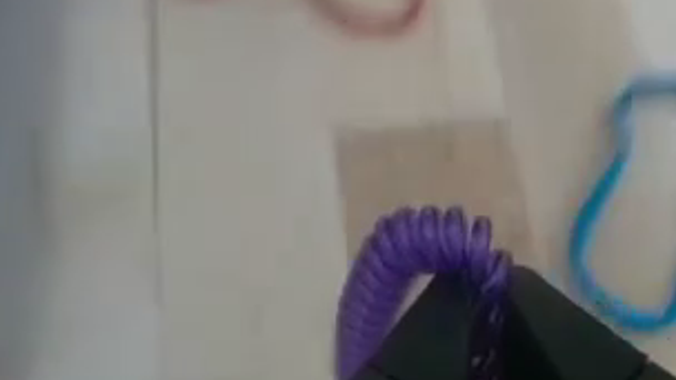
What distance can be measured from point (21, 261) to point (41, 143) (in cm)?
2.8

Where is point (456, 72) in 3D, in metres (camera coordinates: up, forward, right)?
(0.031, 0.190, 0.032)

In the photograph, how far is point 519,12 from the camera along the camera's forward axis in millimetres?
197

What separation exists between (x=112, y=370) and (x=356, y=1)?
0.110 m

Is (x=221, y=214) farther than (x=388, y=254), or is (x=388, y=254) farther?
(x=221, y=214)

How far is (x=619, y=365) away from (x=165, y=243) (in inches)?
4.79

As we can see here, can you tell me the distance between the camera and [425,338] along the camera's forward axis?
80 millimetres

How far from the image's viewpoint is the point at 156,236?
17.3cm

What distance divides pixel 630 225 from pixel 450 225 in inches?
3.72

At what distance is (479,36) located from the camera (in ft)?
0.634

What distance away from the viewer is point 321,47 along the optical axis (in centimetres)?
19.0

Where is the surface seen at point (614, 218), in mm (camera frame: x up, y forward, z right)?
(-7, 179, 72)

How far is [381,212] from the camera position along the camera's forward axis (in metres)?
0.177

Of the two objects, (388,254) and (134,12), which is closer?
(388,254)

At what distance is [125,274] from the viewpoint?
0.556 feet

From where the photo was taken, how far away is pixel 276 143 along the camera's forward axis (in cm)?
18.1
